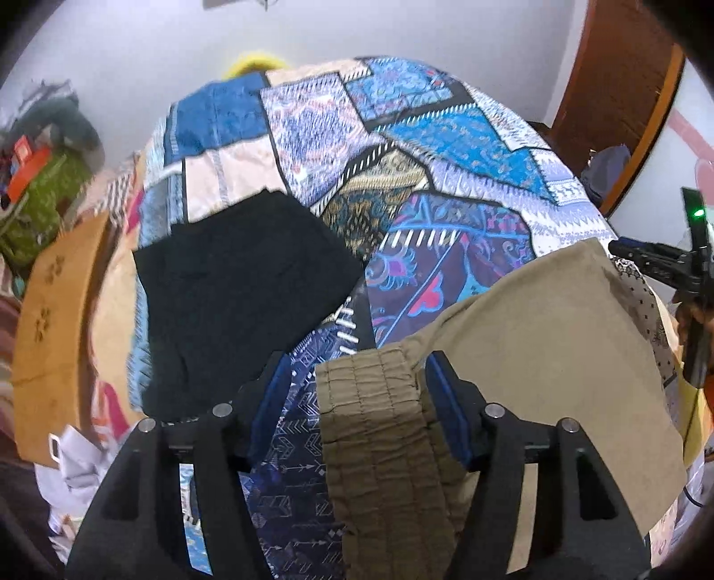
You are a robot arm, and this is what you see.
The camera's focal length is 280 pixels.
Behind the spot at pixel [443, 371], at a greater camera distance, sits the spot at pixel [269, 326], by 158 millimetres.
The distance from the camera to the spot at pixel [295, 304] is 266 millimetres.
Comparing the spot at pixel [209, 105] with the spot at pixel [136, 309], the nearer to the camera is the spot at pixel [136, 309].
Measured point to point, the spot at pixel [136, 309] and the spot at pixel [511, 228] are 455 millimetres apart.
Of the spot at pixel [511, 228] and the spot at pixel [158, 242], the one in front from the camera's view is the spot at pixel [511, 228].
